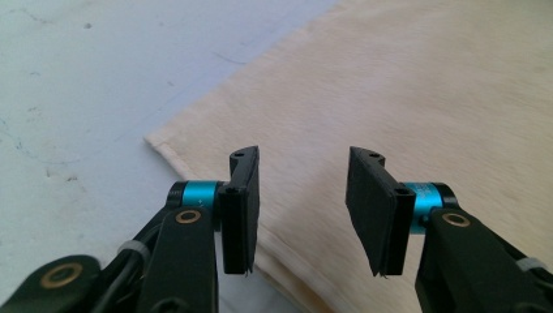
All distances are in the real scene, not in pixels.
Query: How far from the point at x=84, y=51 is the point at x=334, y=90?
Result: Approx. 188 millimeters
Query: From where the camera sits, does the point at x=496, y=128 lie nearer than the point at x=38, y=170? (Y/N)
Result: N
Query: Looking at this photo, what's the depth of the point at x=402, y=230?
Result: Approx. 73 millimeters
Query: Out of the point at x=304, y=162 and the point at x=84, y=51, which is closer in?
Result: The point at x=304, y=162
